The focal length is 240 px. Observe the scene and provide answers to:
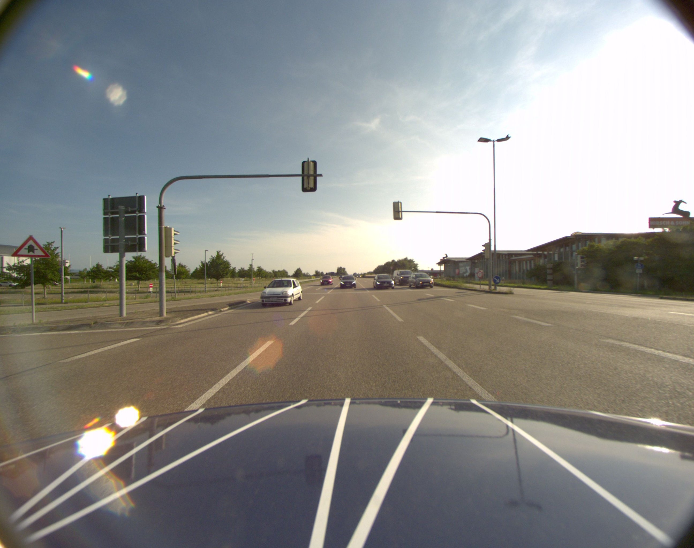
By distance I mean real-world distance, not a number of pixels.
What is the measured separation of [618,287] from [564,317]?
86.2 ft

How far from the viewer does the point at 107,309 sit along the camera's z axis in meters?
14.1

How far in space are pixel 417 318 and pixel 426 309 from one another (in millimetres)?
2090

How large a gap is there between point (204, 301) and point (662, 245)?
40637 mm

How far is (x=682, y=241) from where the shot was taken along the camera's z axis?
845 inches

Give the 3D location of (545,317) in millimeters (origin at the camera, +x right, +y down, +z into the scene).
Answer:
(6562, 1365, 8125)

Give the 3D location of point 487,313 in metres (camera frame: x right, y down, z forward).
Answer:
(5.29, 1.40, 9.24)

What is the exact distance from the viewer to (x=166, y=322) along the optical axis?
8.86 metres

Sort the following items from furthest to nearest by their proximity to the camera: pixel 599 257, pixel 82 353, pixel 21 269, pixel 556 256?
1. pixel 556 256
2. pixel 21 269
3. pixel 599 257
4. pixel 82 353

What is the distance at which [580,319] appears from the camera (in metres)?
7.81

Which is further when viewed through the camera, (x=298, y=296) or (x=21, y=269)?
(x=21, y=269)

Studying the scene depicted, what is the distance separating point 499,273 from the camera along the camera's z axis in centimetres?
6322

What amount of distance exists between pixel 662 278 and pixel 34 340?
4513cm

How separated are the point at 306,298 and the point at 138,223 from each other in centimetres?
1038

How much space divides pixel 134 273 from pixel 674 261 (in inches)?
2918

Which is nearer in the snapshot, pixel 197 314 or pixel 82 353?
pixel 82 353

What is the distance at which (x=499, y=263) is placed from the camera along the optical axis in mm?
63186

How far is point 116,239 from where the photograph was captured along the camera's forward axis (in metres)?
9.69

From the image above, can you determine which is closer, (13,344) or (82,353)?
(82,353)

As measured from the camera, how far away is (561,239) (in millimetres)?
42382

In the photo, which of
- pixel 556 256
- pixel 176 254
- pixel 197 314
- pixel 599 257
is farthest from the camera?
pixel 556 256

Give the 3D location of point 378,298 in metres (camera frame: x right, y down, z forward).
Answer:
(1.94, 1.42, 15.70)

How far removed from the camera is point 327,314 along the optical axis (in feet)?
33.5
